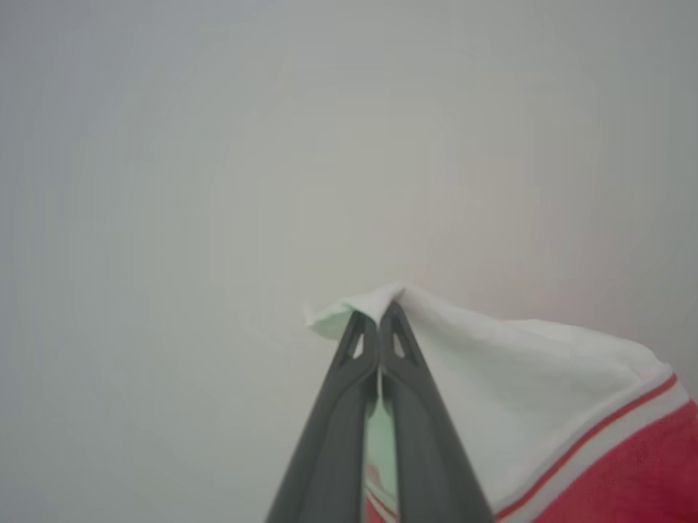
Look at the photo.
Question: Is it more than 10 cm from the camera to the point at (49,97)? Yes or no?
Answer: yes

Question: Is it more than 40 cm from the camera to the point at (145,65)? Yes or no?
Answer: no

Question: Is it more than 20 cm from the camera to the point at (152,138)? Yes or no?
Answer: yes

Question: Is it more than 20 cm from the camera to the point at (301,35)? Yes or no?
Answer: yes

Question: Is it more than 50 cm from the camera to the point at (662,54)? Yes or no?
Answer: no

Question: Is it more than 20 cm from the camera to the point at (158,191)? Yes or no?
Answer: yes

